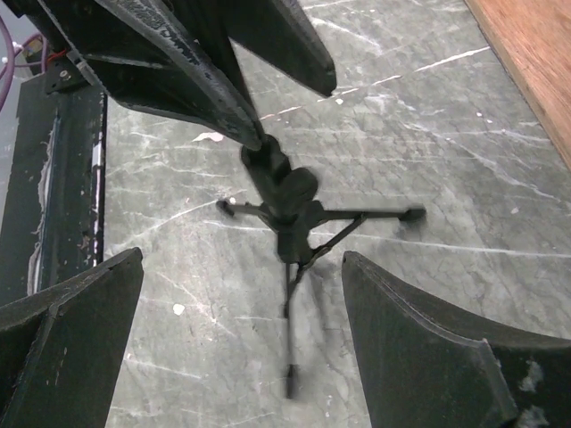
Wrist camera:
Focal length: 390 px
> Tell me whether the mic stand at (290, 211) sits left of the fingers. Return a boolean.
false
> Compute the lateral displacement of the wooden board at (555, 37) from the center of the fingertips. Measure in cm.
26.5 cm to the right
